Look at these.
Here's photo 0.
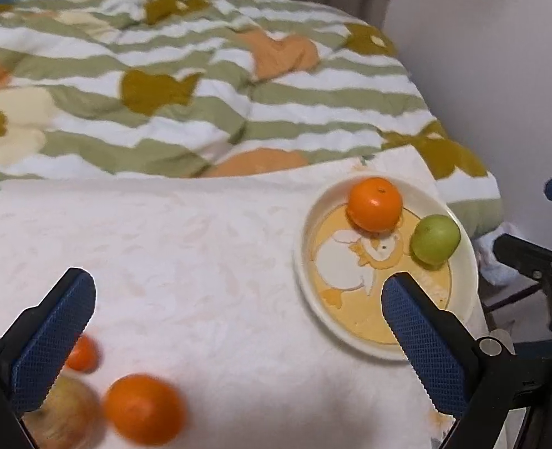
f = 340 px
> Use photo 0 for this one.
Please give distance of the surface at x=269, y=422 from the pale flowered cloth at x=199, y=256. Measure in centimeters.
16.3
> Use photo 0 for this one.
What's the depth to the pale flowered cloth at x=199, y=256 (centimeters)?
31.2
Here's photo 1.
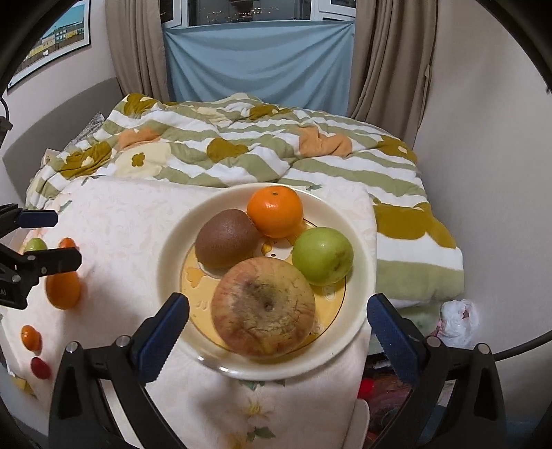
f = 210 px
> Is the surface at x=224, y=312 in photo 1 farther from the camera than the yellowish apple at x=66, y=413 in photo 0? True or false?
false
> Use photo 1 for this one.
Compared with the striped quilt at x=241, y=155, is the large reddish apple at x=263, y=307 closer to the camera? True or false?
true
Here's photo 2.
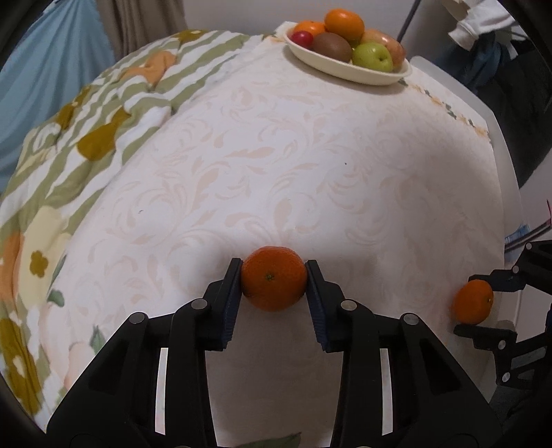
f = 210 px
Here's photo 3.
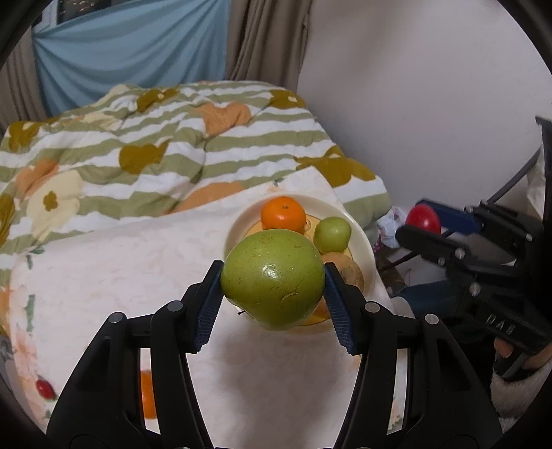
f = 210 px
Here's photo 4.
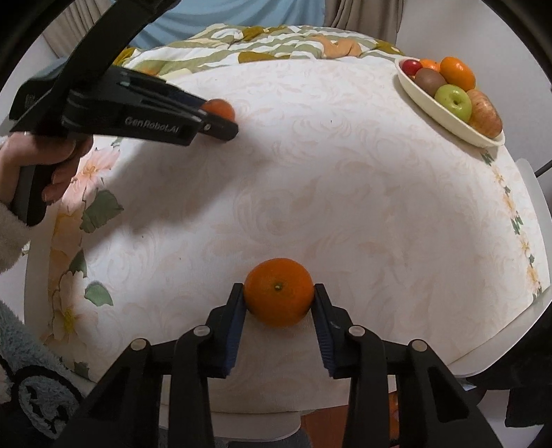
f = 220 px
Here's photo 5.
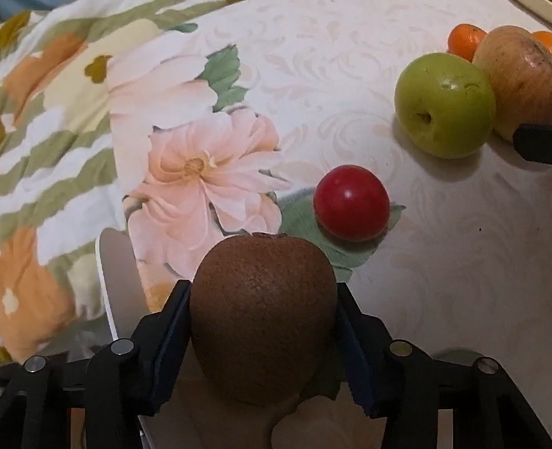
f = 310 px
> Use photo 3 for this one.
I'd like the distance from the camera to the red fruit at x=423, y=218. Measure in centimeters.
11.8
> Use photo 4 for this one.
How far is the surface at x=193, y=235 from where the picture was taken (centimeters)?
14.7
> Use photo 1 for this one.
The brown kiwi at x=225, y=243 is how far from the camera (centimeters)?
17.8
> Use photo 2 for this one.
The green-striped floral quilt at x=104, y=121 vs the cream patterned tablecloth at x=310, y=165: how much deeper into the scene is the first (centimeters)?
27.9
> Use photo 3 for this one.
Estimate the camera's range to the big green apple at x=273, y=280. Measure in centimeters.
8.5
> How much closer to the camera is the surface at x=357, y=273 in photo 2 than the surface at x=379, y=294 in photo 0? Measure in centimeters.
18.6
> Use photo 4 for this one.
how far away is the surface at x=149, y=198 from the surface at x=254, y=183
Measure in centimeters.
9.4
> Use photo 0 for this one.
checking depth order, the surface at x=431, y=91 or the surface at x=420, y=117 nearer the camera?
surface at x=420, y=117
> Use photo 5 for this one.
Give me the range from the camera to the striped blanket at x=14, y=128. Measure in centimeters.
49.3
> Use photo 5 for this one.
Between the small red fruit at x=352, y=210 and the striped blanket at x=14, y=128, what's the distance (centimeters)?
75.9
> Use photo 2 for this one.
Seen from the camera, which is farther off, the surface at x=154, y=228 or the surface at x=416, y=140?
surface at x=416, y=140
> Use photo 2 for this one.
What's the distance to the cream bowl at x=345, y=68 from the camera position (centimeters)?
19.2
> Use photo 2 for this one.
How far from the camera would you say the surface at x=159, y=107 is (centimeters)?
38.3
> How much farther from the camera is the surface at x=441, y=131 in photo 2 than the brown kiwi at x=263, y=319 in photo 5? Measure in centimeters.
11.3
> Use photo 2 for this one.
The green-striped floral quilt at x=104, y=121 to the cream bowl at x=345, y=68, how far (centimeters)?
66.0
